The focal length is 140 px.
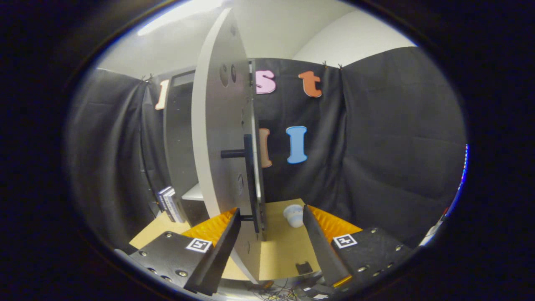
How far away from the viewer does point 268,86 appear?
86.7cm

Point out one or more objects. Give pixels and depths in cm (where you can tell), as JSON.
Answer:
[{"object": "wooden tabletop", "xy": [284, 246], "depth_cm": 50.8}, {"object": "white shelf", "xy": [193, 193], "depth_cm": 54.4}, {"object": "small dark notch", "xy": [304, 267]}, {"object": "cabinet door", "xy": [216, 126]}]

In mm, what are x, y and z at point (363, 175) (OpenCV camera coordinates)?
(683, 163, 831)

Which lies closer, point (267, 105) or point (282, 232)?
point (282, 232)

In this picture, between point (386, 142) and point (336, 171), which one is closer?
point (386, 142)

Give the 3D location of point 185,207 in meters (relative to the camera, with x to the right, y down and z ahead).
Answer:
(-0.394, 0.273, 0.500)

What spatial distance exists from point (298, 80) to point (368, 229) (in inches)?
43.81

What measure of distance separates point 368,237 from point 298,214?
71.0 cm

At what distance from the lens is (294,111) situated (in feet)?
3.06

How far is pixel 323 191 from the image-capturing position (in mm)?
1097

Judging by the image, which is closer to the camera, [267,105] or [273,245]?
[273,245]

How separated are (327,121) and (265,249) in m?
1.04

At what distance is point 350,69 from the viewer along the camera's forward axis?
0.77m

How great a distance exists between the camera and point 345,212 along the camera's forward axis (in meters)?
0.99

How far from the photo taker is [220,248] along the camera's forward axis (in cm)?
6.8

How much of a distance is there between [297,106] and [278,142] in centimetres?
33.1

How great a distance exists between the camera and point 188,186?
561mm

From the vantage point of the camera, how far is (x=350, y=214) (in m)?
0.93
